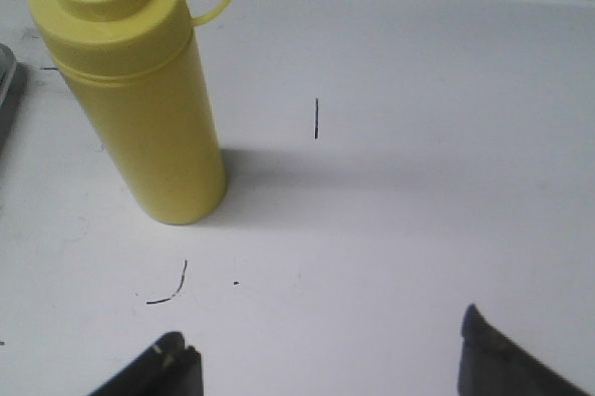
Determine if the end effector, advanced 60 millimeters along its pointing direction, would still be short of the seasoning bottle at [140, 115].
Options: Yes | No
Yes

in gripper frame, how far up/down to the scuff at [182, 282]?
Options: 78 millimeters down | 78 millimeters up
78 millimeters down

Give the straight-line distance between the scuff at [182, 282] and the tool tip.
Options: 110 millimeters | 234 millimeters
234 millimeters

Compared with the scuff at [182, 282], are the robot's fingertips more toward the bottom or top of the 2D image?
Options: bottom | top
bottom

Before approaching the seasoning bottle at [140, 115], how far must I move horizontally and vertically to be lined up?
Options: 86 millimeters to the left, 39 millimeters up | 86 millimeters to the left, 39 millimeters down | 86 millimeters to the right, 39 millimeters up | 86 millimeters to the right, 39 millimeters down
86 millimeters to the left, 39 millimeters up

